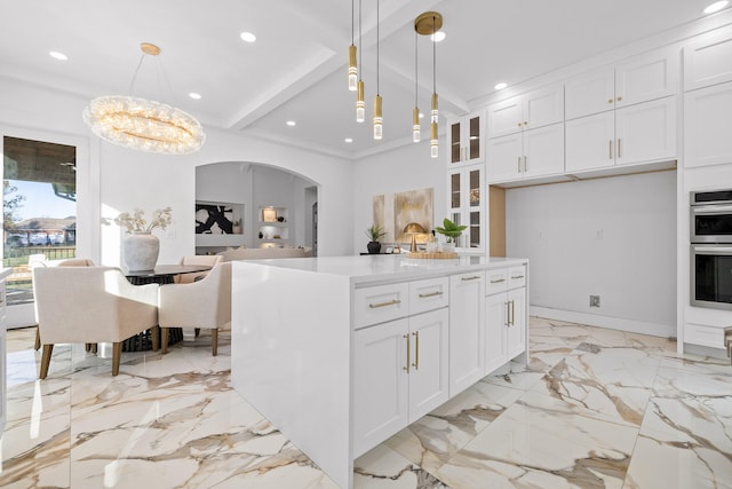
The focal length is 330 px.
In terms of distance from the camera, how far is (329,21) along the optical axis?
2850mm

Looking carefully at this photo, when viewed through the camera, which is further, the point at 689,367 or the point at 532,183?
the point at 532,183

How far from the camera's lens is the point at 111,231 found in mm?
4371

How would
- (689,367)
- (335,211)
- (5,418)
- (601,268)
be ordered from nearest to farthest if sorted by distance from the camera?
(5,418), (689,367), (601,268), (335,211)

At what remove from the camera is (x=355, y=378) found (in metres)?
1.32

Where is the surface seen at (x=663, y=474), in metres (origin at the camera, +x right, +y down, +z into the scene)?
(1.26, 0.98, 1.39)

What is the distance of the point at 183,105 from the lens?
4.63m

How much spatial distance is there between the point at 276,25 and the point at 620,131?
11.3ft

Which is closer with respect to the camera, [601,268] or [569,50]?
[569,50]

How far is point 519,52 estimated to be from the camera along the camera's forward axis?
333 centimetres

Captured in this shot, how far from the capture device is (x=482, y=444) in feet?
5.28

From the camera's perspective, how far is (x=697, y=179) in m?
2.86

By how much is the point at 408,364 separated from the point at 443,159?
4.72m

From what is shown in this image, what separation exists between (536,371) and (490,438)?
1.10 meters

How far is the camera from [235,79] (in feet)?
12.9

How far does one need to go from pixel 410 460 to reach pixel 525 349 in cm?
155

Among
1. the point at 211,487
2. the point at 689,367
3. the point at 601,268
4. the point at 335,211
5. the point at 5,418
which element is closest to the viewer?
the point at 211,487

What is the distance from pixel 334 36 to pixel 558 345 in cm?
357

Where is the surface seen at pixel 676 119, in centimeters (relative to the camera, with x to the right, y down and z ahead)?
(279, -112, 296)

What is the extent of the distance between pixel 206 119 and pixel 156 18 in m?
2.26

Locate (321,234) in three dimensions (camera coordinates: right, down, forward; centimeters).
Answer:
(-91, -21, 682)

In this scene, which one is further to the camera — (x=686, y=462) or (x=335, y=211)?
(x=335, y=211)

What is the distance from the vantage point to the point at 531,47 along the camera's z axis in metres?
3.25
